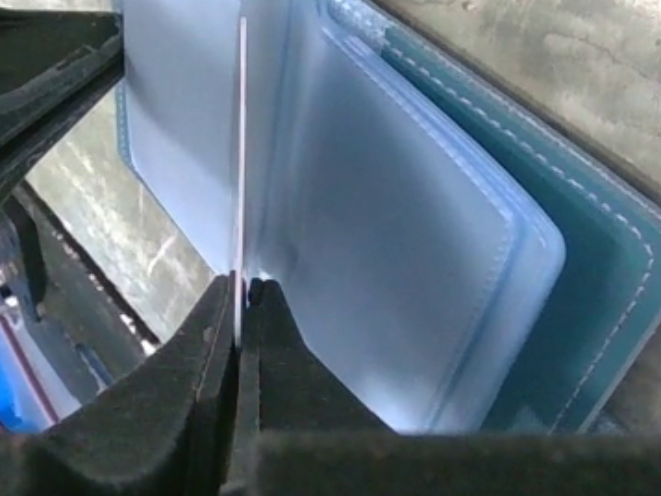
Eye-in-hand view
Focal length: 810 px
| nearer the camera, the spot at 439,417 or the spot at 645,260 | The spot at 645,260. |
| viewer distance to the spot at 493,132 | 122 mm. |
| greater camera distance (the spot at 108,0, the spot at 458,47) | The spot at 108,0. |
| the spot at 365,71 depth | 134 mm. |
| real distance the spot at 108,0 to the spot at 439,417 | 147 mm. |
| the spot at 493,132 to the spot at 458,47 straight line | 15 mm. |
